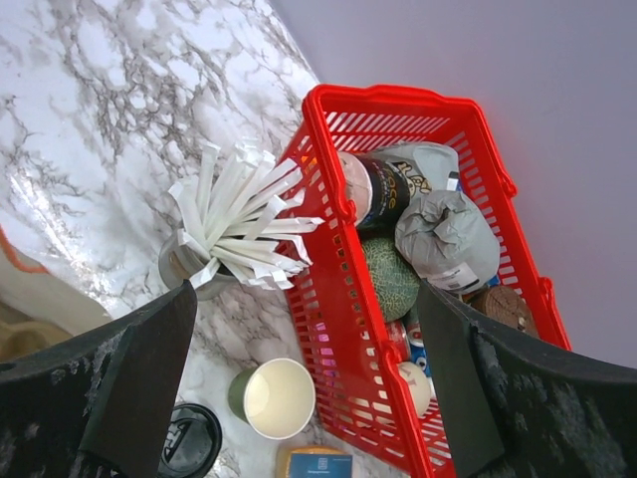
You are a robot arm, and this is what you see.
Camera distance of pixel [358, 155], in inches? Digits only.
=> 20.3
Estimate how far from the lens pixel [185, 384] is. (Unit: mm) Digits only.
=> 498
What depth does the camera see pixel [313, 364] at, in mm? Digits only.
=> 560
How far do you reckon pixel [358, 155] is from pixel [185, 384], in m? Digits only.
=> 0.372
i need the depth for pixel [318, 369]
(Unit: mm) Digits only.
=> 547
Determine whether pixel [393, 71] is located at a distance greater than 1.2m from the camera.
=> no
